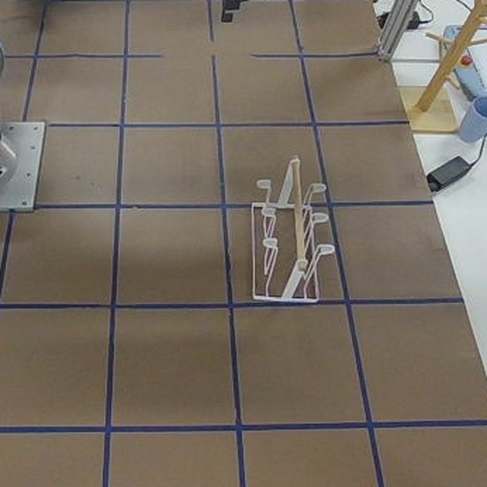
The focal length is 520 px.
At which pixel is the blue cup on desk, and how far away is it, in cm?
(484, 111), 130.5 cm
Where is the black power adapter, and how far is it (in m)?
(456, 166), 1.301 m
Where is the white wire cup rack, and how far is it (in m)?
(286, 254), 1.114 m
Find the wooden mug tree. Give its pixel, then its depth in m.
(429, 107), 1.398 m
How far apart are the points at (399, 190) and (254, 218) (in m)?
0.349
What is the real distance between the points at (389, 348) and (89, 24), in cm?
115.6
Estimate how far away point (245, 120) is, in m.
1.304
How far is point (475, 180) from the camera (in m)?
1.299
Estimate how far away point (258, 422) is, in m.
0.951
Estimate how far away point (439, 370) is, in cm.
99.0
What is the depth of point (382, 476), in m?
0.900
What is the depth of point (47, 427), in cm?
95.0
